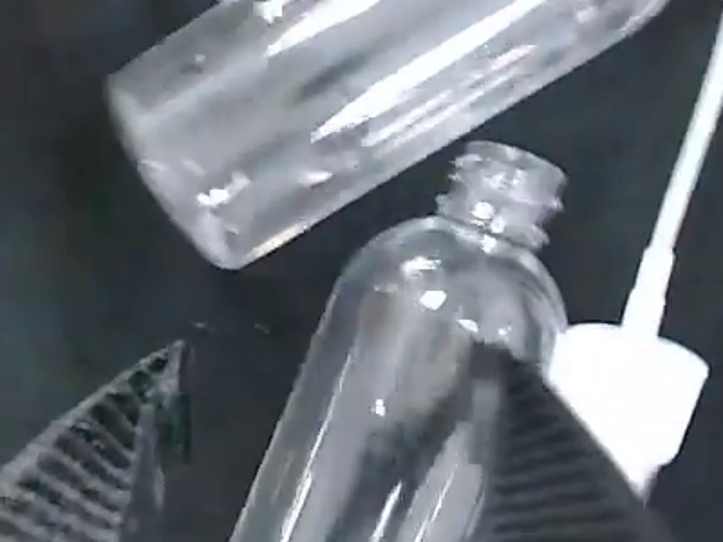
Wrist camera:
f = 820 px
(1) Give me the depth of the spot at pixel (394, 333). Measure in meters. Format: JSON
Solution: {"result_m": 0.131}
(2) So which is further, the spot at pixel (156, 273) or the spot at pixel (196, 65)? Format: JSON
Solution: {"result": "spot at pixel (156, 273)"}
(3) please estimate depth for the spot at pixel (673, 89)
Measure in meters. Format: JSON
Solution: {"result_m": 0.153}
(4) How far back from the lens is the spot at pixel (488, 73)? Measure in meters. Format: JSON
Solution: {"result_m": 0.137}
